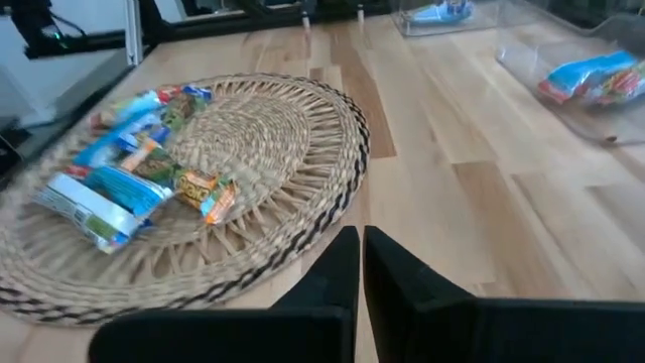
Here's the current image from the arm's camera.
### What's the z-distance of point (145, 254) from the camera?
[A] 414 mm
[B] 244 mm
B

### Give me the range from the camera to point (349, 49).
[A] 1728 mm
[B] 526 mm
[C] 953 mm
B

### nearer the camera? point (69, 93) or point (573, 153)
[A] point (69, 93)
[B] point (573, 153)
B

